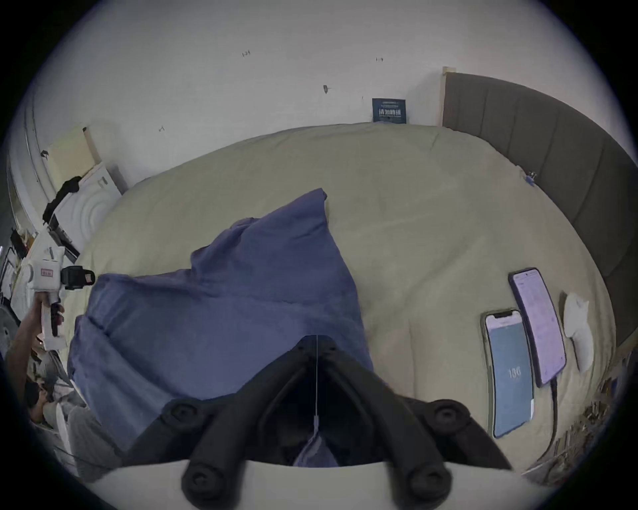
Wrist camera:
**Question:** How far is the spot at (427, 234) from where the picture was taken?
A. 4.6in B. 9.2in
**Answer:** B

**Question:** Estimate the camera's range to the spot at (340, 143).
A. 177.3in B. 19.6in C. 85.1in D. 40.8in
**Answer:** B

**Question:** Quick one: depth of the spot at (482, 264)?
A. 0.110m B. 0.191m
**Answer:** B

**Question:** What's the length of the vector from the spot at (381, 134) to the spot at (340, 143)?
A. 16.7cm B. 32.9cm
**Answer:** A

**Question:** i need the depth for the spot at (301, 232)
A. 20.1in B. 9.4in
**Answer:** B

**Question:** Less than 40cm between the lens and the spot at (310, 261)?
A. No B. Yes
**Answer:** B

